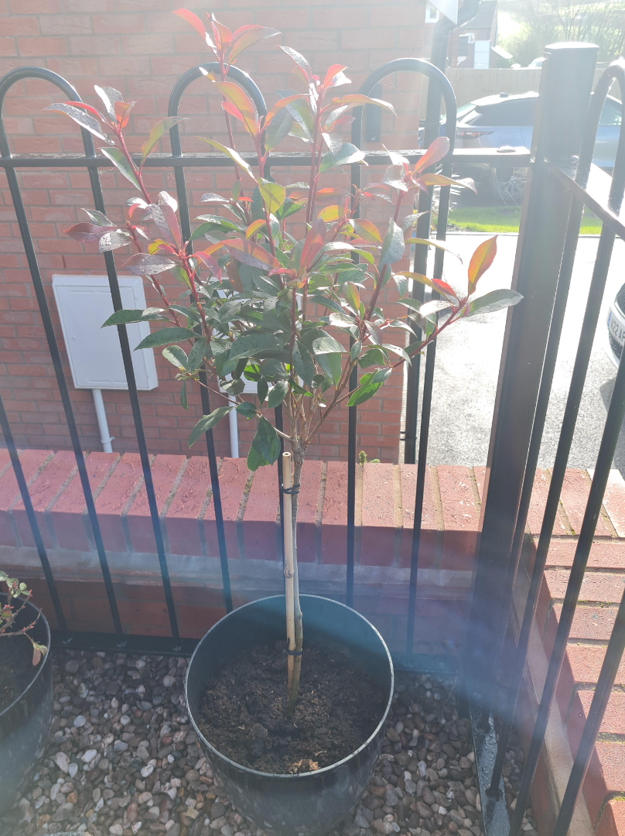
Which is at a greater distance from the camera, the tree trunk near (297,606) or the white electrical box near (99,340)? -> white electrical box
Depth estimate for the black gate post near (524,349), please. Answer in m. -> 1.66
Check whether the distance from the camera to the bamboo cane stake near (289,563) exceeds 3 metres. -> No
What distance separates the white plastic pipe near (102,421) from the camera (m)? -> 3.75
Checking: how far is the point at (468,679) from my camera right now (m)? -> 2.01
